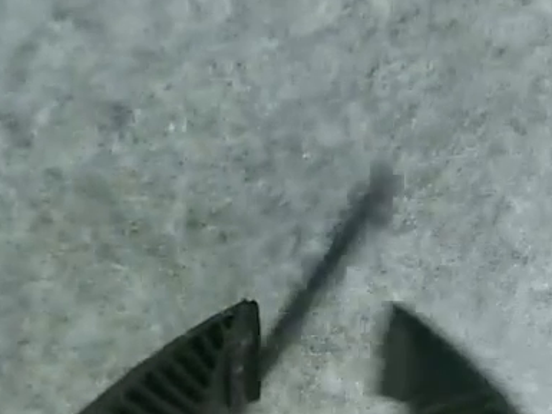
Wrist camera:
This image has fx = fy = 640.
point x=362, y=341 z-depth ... 0.173 m
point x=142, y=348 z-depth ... 0.155 m
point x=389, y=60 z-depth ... 0.155 m
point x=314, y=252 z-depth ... 0.162 m
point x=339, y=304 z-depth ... 0.168 m
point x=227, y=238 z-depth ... 0.155 m
